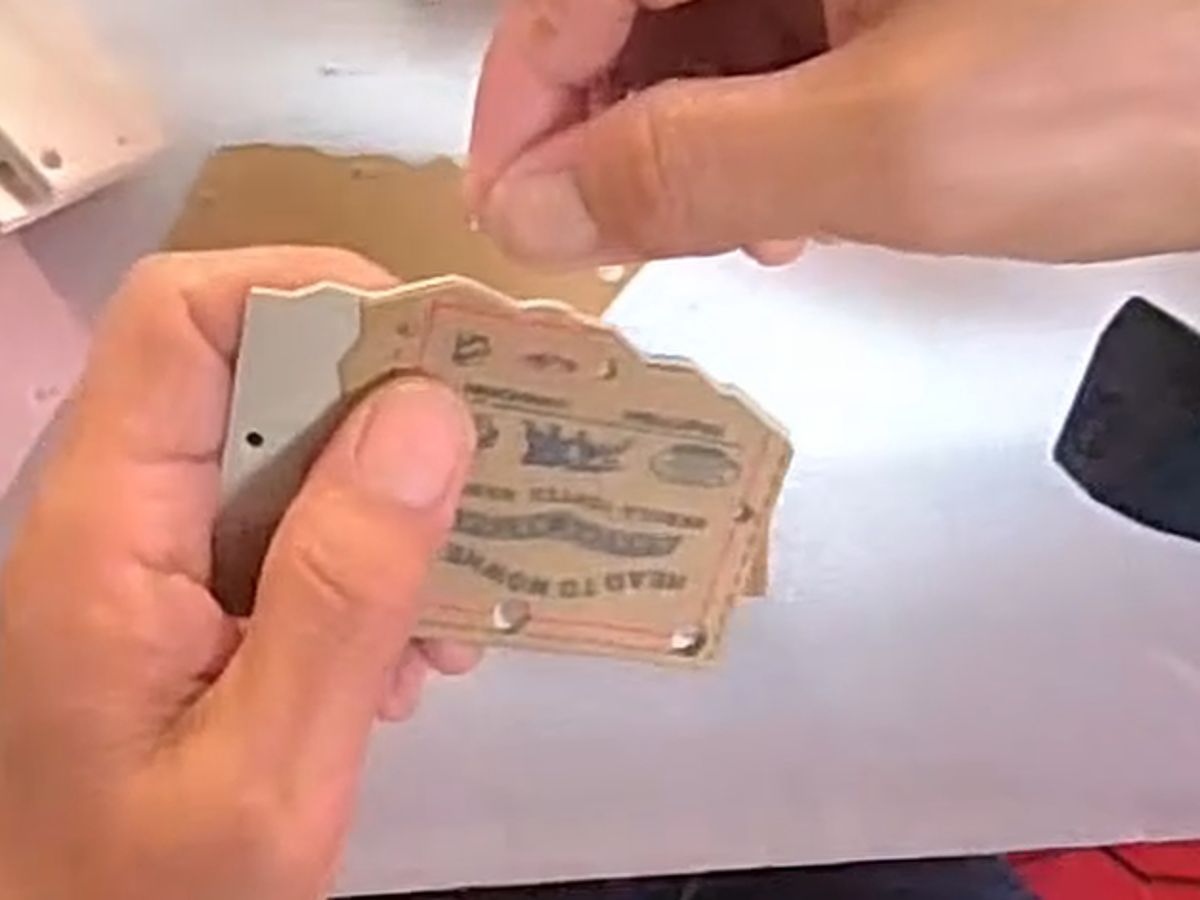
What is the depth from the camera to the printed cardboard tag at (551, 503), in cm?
22.5
